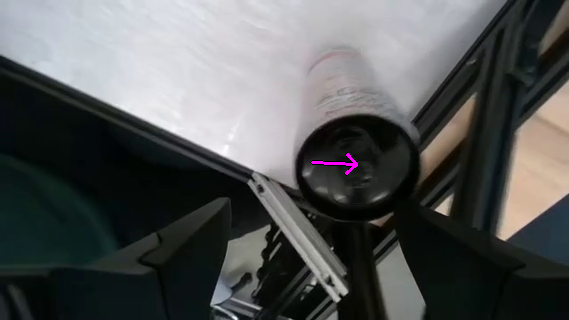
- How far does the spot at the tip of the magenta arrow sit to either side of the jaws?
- Right by 1.7 cm.
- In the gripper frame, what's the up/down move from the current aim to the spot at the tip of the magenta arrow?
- Up by 1.2 cm.
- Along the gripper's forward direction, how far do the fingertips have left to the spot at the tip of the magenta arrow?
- 1.6 cm.
